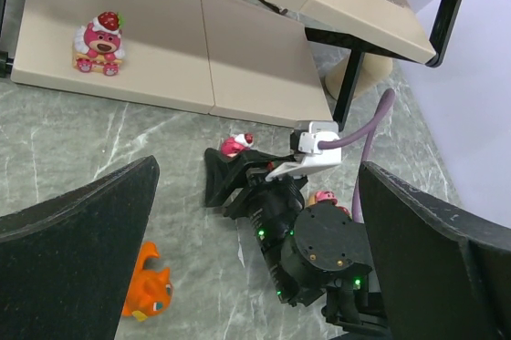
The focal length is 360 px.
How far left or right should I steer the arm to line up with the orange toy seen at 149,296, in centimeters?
9.7 to the left
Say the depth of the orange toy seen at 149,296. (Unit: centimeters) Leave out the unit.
30.1
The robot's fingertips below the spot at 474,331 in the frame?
no
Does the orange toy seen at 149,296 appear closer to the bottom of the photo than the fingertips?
yes
